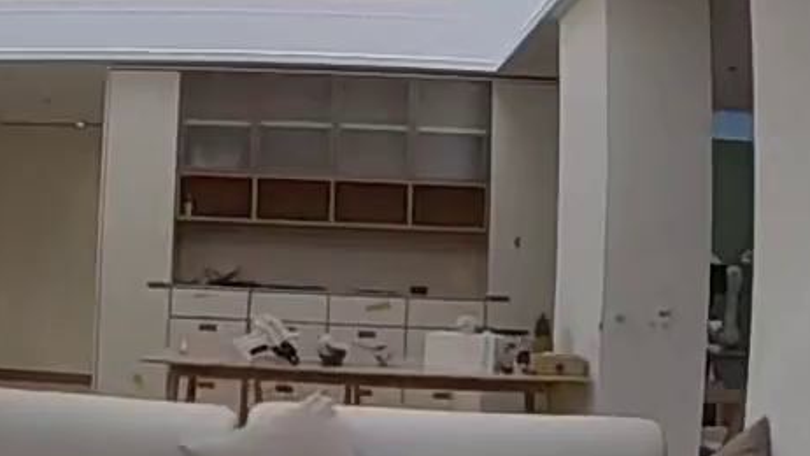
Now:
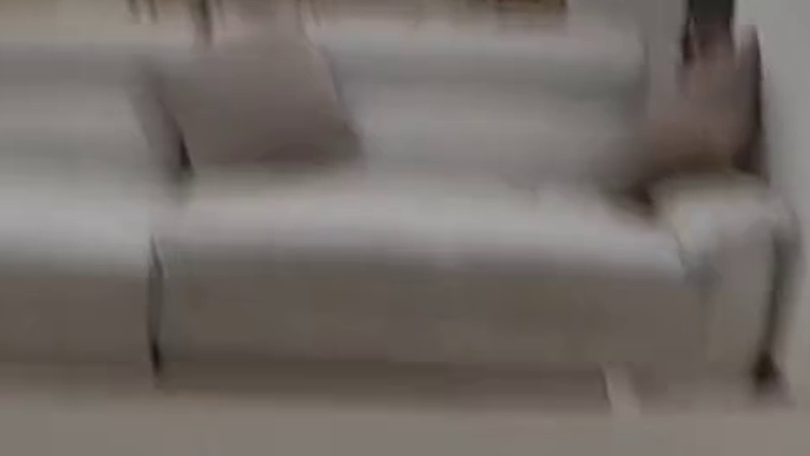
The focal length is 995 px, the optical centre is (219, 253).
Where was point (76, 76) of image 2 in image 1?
[118, 453]
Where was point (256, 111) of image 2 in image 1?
out of view
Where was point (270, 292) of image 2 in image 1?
out of view
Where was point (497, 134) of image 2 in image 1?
out of view
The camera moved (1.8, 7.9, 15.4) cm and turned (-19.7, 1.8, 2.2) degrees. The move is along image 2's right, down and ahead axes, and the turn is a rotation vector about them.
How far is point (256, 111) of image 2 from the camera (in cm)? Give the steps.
Match in image 1: out of view, so can't triangulate
Depth ≈ 237.4 cm
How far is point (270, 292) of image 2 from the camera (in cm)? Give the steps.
Match in image 1: out of view, so can't triangulate
Depth ≈ 203.5 cm
